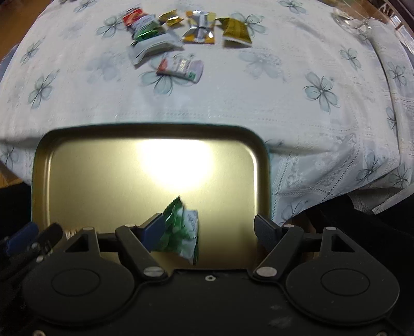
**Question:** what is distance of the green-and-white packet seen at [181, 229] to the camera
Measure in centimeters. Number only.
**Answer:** 19.2

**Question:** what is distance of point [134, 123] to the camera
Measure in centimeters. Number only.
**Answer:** 20.2

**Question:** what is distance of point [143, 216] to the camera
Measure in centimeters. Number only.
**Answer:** 22.0

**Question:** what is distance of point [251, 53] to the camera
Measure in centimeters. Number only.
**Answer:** 26.9

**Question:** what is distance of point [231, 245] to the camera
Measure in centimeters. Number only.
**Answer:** 22.3

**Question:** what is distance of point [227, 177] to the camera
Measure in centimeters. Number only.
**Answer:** 23.3

